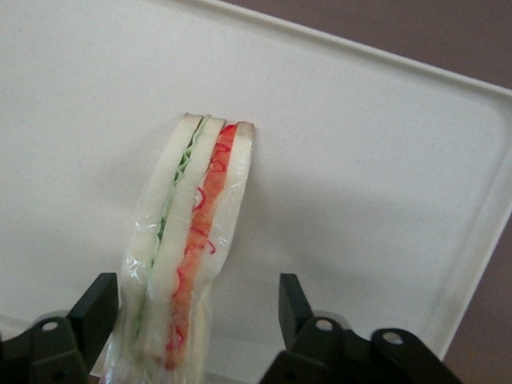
lateral gap from the gripper to the sandwich at pixel 191,241 (metres; positive means right):
-0.005
fingertip distance (the tray at pixel 369,186) (metres):
0.131
the sandwich at pixel 191,241 forward separation from fingertips along the tool axis (metres):
0.010
